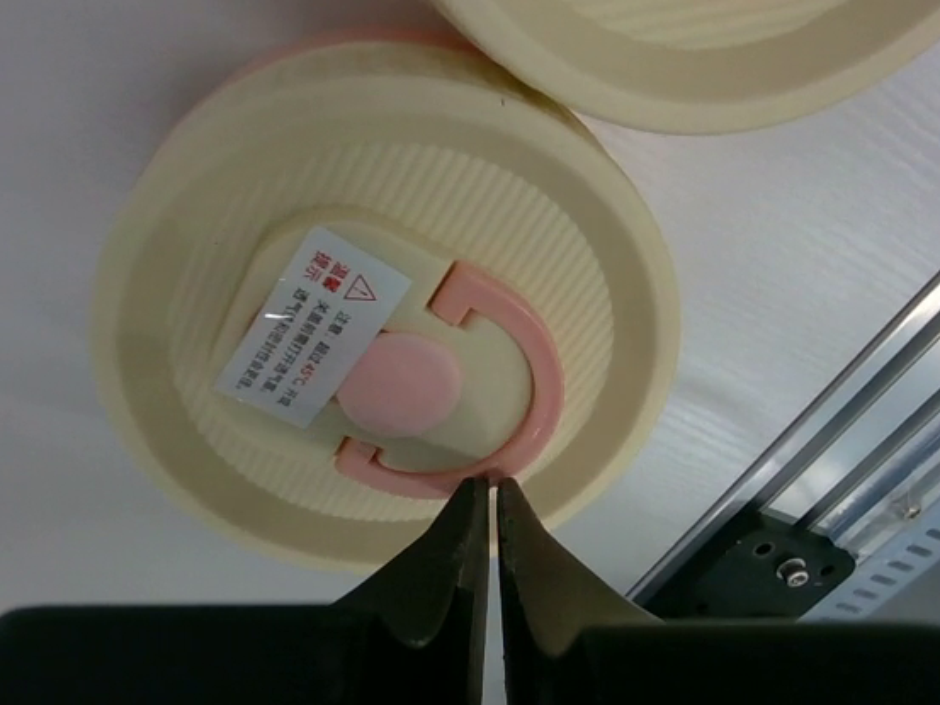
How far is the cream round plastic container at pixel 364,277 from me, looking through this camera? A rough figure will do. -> roughly 12 centimetres
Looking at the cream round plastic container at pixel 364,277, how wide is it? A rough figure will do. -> roughly 11 centimetres
